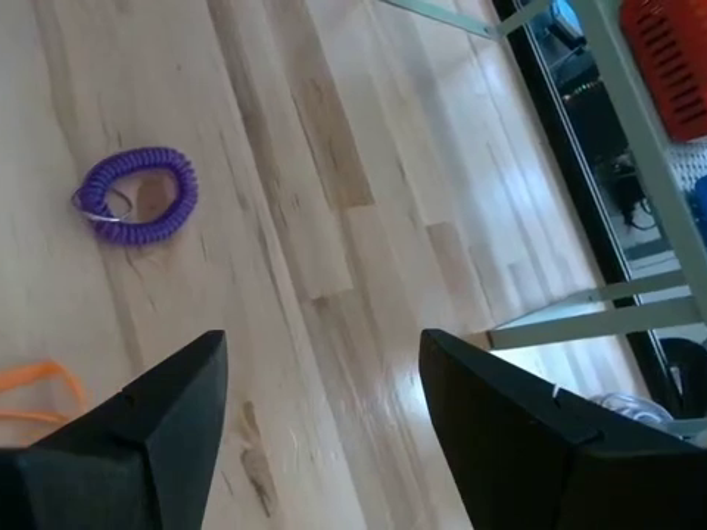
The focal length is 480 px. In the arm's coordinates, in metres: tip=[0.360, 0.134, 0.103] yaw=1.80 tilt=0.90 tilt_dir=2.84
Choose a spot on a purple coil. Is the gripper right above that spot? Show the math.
Purple coil: pixel (122, 233)
Going straight down, the gripper lands at: (167, 391)
Offset right in the picture: about -0.028 m
Offset up in the picture: about 0.063 m
Picture right, in the arm's axes = (cos(yaw), sin(yaw)) = (cos(1.80), sin(1.80)) = (-0.227, 0.974)
Picture up, in the arm's axes = (-sin(yaw), cos(yaw)) = (-0.974, -0.227)
Move = offset right * picture right + offset up * picture up = -0.028 * (-0.227, 0.974) + 0.063 * (-0.974, -0.227) = (-0.055, -0.042) m
Goal = tip + move = (0.360, 0.134) + (-0.055, -0.042) = (0.305, 0.092) m
Distance to move = sqrt((-0.055)^2 + (-0.042)^2) = 0.069 m
Lined up (within 0.02 m)? 0.069 >= 0.02, so no
